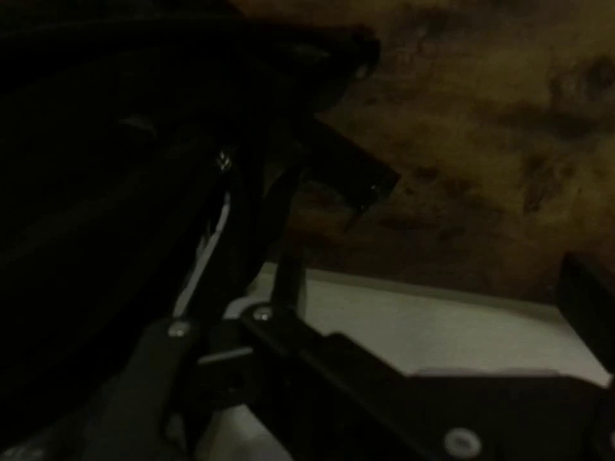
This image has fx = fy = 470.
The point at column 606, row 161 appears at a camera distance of 40 cm.
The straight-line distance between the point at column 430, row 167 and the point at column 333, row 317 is 18 cm.
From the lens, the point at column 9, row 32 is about 27 cm away.
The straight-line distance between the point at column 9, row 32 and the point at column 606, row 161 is 45 cm.
